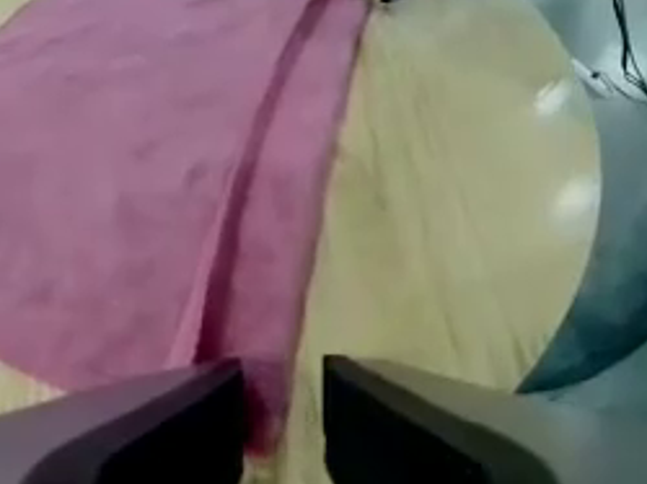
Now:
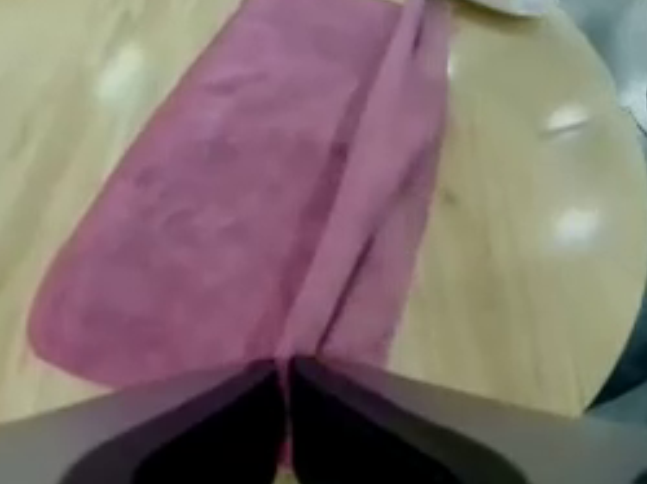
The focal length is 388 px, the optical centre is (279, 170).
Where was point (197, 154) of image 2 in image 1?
[73, 144]
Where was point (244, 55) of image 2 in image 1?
[130, 48]
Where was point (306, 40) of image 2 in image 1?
[194, 24]
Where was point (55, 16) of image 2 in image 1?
out of view
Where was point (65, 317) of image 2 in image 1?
out of view
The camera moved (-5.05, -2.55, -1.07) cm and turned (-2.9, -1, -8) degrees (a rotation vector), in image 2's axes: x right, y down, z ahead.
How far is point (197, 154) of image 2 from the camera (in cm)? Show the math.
Match in image 1: (73, 144)
Lens distortion: too large to triangulate
Depth by eye ≈ 17.8 cm
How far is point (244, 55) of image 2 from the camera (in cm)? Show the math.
Match in image 1: (130, 48)
Lens distortion: too large to triangulate
Depth by eye ≈ 21.8 cm
